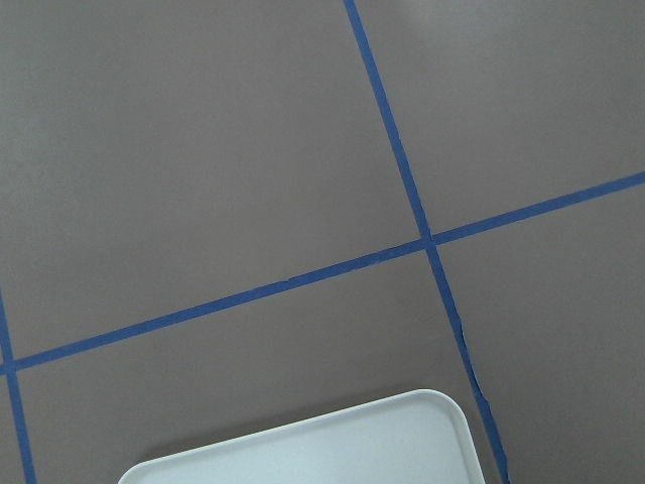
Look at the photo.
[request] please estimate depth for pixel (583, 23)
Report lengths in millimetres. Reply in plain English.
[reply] The z-distance from the camera to pixel (583, 23) is 441 millimetres.
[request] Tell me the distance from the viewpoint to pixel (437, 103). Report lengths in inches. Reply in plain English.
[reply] In camera coordinates, pixel (437, 103) has a depth of 17.3 inches.
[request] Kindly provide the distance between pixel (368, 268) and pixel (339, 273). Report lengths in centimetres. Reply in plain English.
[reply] The Euclidean distance from pixel (368, 268) to pixel (339, 273) measures 2.7 centimetres.
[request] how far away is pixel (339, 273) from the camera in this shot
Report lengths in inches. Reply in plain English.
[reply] From the lens, pixel (339, 273) is about 16.7 inches away.
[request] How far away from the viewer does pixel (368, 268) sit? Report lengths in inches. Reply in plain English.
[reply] From the lens, pixel (368, 268) is about 16.7 inches away.
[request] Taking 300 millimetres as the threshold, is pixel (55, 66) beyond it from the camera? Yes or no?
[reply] yes
